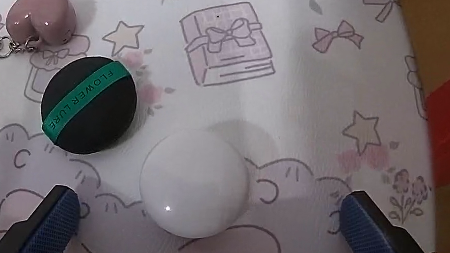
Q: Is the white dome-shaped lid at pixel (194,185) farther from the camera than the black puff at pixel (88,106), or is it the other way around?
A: the black puff
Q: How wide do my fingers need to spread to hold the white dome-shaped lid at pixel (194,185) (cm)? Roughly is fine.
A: about 4 cm
